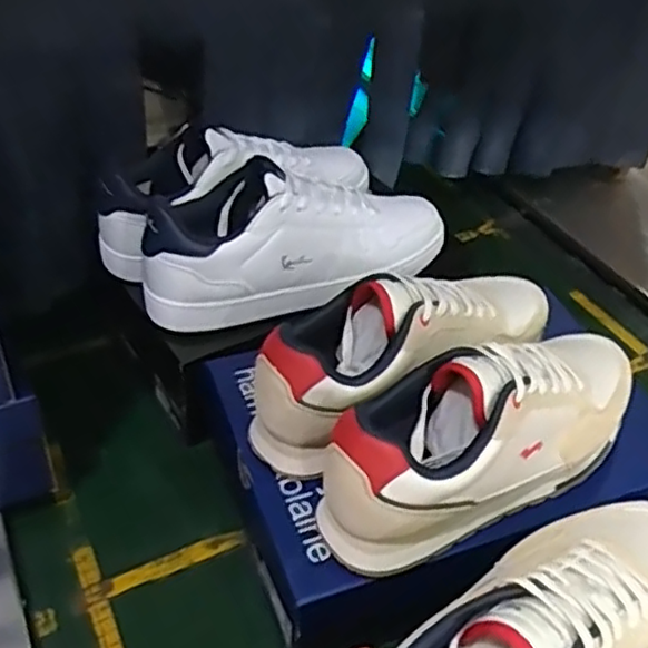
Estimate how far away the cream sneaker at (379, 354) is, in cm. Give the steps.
Edges: (256, 455), (534, 282)
Real span across the view: about 25.9 cm
Apparent span = sqrt((534 - 256)^2 + (455 - 282)^2) = 327 px
Focal length: about 740 px
Distance = focal length * real span / apparent span = 740 * 25.9 / 327 = 58.6 cm
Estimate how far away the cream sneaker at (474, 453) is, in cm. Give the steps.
Edges: (315, 516), (629, 361)
Real span across the view: about 25.0 cm
Apparent span = sqrt((629 - 315)^2 + (516 - 361)^2) = 350 px
Distance = focal length * real span / apparent span = 740 * 25.0 / 350 = 52.9 cm
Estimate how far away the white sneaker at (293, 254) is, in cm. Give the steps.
Edges: (142, 283), (440, 214)
Real span across the view: about 28.6 cm
Apparent span = sqrt((440 - 142)^2 + (283 - 214)^2) = 306 px
Distance = focal length * real span / apparent span = 740 * 28.6 / 306 = 69.2 cm
